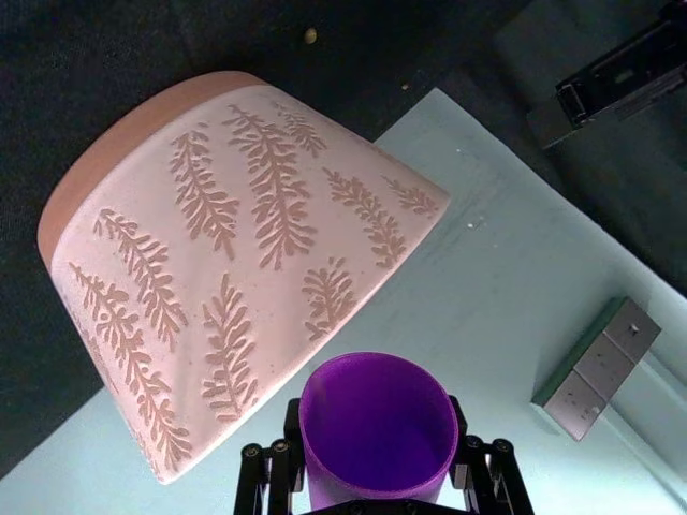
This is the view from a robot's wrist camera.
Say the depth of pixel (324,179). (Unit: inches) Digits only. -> 4.2
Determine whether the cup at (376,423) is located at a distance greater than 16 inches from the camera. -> no
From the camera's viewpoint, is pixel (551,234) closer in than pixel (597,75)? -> no
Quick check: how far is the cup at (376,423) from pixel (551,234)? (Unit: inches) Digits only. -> 29.6
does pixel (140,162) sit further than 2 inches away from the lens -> yes
